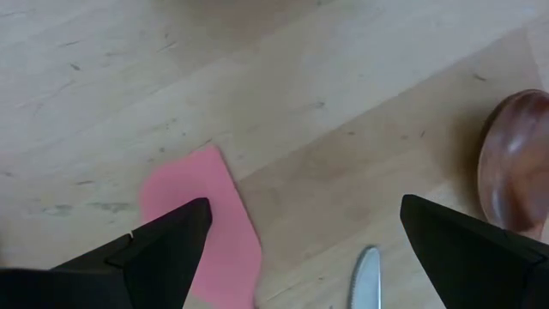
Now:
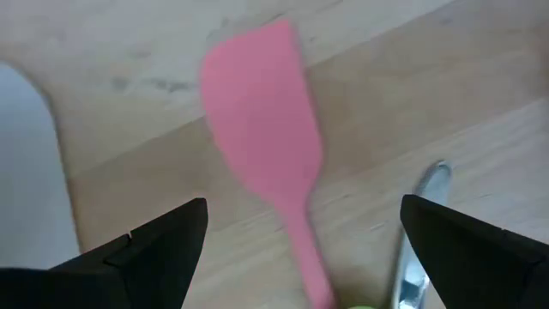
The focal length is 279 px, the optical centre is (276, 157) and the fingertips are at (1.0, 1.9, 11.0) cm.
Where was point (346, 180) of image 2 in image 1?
[286, 274]
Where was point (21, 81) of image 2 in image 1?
out of view
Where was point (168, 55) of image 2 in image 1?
[109, 179]
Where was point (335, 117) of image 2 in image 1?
[268, 219]
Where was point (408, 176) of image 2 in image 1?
[343, 262]
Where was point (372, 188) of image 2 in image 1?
[312, 277]
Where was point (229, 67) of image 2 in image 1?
[168, 186]
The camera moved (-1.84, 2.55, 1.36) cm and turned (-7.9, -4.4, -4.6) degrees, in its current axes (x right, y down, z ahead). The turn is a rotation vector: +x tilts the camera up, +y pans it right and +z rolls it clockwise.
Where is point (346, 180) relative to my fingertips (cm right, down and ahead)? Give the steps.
Match in image 1: (286, 274)
Lens distortion: small
Without the rotation = (286, 274) rotated by (7.9, 4.4, 4.6) degrees = (299, 233)
Disparity in y = 233 - 180 = 53 px
Pixels from centre = 233 - 157 = 76 px
Depth = (focal length * move down - pixels from centre * move ahead) / disparity = (279 * 2.55 - 76 * 1.36) / 53 = (711.45 - 103.36) / 53 = 608.09 / 53 = 11.5 cm
Right of the camera = (x - centre x) * depth / focal length = (346 - 276) * 11.5 / 279 = 2.9 cm
Down from the camera = (y - centre y) * depth / focal length = (180 - 157) * 11.5 / 279 = 0.9 cm
Offset = (right, down, depth) - fingertips = (2.9, 0.9, 11.5) - (1.0, 1.9, 11.0) = (1.9, -1.0, 0.5) cm
Would closing now pinch that exact spot? maybe
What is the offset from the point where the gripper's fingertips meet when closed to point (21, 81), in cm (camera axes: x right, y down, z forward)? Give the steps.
Match in image 1: out of view, so can't triangulate
Depth ~ 9.6 cm
Right of the camera = (x - centre x) * depth / focal length = (21 - 276) * 9.6 / 279 = -8.8 cm
Down from the camera = (y - centre y) * depth / focal length = (81 - 157) * 9.6 / 279 = -2.6 cm
Offset = (right, down, depth) - fingertips = (-8.8, -2.6, 9.6) - (1.0, 1.9, 11.0) = (-9.8, -4.5, -1.4) cm
Would closing now pinch that exact spot? no
